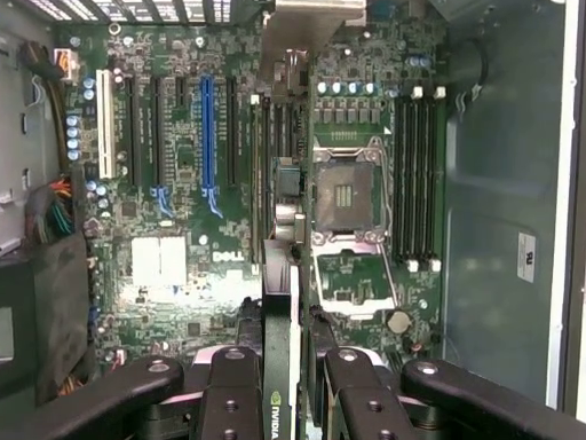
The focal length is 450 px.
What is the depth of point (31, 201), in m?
0.31
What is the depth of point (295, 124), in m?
0.38
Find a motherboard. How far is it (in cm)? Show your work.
Location: (176, 134)
Edge pixels: (87, 196), (442, 180)
Apparent size = √((442 - 87)² + (196 - 180)²) = 355 px
Real size ≈ 30.2 cm
Distance = focal length × real size / apparent size = 450 × 30.2 / 355 = 38.3 cm
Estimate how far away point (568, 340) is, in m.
0.25
